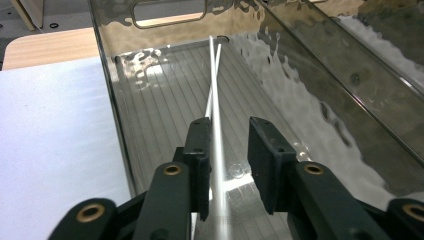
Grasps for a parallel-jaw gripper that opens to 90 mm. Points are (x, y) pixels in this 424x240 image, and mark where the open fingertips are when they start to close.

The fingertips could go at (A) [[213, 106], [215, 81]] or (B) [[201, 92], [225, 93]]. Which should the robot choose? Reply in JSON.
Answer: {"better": "B", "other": "too_narrow"}

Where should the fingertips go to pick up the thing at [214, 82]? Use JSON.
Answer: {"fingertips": [[200, 88], [227, 89]]}

